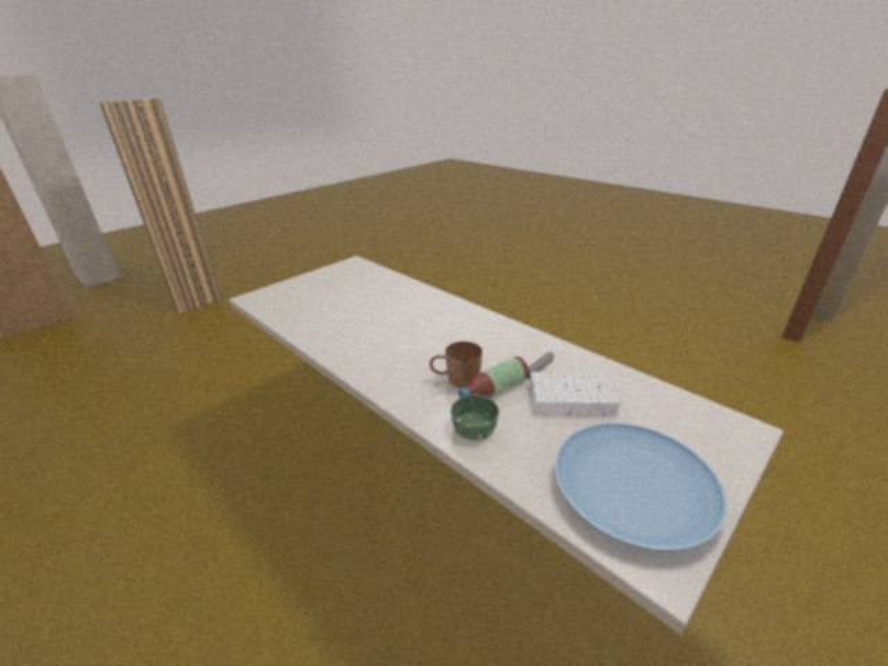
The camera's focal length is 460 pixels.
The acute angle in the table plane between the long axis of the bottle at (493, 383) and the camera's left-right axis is 36°.
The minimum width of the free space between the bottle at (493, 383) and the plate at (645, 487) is 198 millimetres.
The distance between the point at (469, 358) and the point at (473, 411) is 167 millimetres.
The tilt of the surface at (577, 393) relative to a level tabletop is 0°.
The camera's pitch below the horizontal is 31°.
